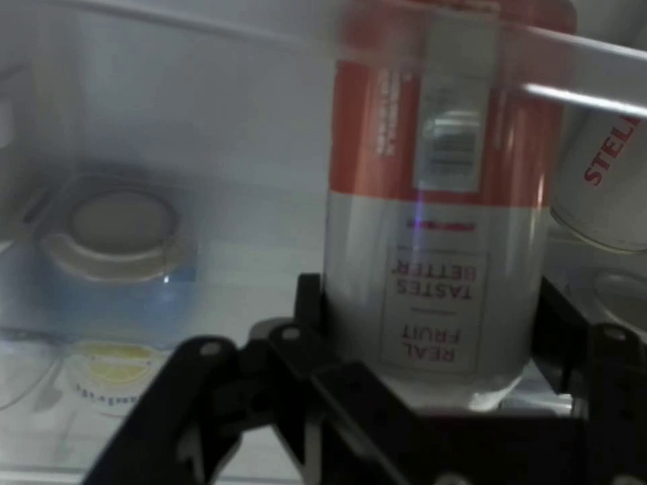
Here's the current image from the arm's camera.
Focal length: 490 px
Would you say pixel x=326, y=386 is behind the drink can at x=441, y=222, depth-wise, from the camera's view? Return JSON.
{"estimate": false}

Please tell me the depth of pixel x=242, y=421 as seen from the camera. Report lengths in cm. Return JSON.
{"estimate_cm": 12}

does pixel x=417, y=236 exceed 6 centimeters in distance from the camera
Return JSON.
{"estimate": true}

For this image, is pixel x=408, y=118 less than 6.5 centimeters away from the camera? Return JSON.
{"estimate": false}

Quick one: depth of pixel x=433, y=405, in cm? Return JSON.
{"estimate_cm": 13}

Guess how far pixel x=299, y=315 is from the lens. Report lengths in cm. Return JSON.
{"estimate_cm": 13}

